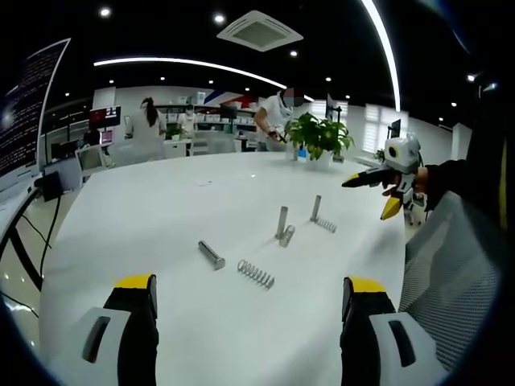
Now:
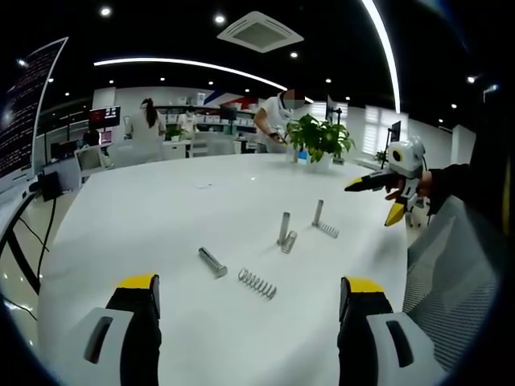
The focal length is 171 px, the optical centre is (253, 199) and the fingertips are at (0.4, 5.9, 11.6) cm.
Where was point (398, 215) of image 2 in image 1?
[394, 208]
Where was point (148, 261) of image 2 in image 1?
[149, 257]
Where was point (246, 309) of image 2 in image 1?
[245, 299]
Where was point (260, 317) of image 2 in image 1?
[258, 307]
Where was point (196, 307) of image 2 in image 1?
[195, 298]
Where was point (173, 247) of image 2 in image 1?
[173, 242]
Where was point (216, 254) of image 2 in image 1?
[215, 247]
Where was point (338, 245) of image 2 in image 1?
[335, 240]
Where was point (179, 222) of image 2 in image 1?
[180, 218]
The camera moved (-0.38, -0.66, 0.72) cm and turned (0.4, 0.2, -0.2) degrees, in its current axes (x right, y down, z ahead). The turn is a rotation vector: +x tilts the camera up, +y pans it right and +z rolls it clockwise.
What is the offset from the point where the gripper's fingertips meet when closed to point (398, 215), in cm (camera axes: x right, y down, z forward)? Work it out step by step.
In image 1: (394, 208)
Lens distortion: too large to triangulate
Depth ~ 20.3 cm
Right of the camera ~ 23.7 cm
Down from the camera ~ 2.5 cm
Offset = (right, down, depth) - fingertips = (23.7, 2.5, 20.3) - (0.4, 5.9, 11.6) = (23.3, -3.4, 8.7) cm
Between the fingers? no
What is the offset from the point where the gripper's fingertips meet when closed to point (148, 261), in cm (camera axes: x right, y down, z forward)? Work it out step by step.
In image 1: (149, 257)
Lens distortion: too large to triangulate
Depth ~ 20.7 cm
Right of the camera ~ -15.7 cm
Down from the camera ~ 9.2 cm
Offset = (right, down, depth) - fingertips = (-15.7, 9.2, 20.7) - (0.4, 5.9, 11.6) = (-16.1, 3.3, 9.1) cm
Between the fingers? no
